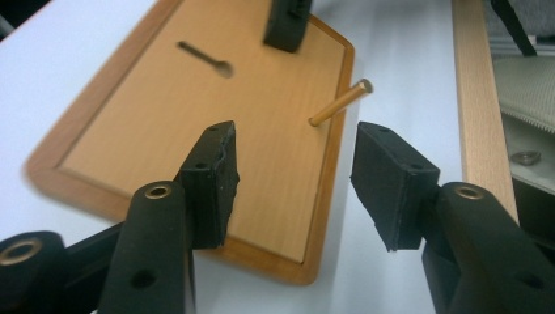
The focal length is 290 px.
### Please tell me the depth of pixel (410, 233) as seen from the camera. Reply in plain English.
80 millimetres, roughly.

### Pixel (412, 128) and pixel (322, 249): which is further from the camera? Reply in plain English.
Pixel (412, 128), it's more distant.

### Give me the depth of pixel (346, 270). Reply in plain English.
Around 146 millimetres.

